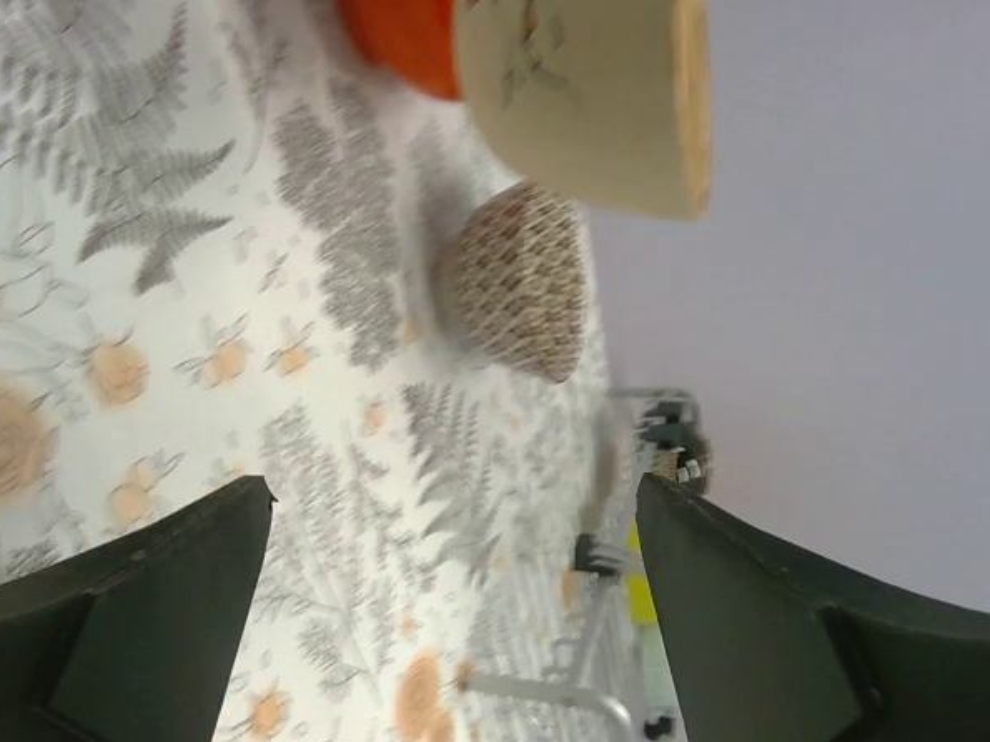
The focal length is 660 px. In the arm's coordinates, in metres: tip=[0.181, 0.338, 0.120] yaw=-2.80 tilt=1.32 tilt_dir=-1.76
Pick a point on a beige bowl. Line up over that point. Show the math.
Beige bowl: pixel (584, 90)
Spot straight below the gripper: (144, 487)
Offset right in the picture ~ 0.009 m
Offset up in the picture ~ 0.093 m
Picture right, in the arm's axes = (cos(yaw), sin(yaw)) = (cos(-2.80), sin(-2.80)) = (-0.942, -0.335)
Picture up, in the arm's axes = (-sin(yaw), cos(yaw)) = (0.335, -0.942)
Move = offset right * picture right + offset up * picture up = 0.009 * (-0.942, -0.335) + 0.093 * (0.335, -0.942) = (0.023, -0.091) m
New position = tip + move = (0.181, 0.338) + (0.023, -0.091) = (0.204, 0.247) m
Distance to move = sqrt(0.023**2 + (-0.091)**2) = 0.094 m
Lined up before the move (within 0.02 m)? 0.094 >= 0.02, so no
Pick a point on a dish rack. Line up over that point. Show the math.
Dish rack: pixel (581, 699)
Spot straight below the gripper: (144, 487)
Offset right in the picture ~ 0.233 m
Offset up in the picture ~ -0.117 m
Picture right, in the arm's axes = (cos(yaw), sin(yaw)) = (cos(-2.80), sin(-2.80)) = (-0.942, -0.335)
Picture up, in the arm's axes = (-sin(yaw), cos(yaw)) = (0.335, -0.942)
Move = offset right * picture right + offset up * picture up = 0.233 * (-0.942, -0.335) + (-0.117) * (0.335, -0.942) = (-0.259, 0.032) m
New position = tip + move = (0.181, 0.338) + (-0.259, 0.032) = (-0.078, 0.370) m
Distance to move = sqrt((-0.259)**2 + 0.032**2) = 0.261 m
Lined up before the move (within 0.02 m)? 0.261 >= 0.02, so no
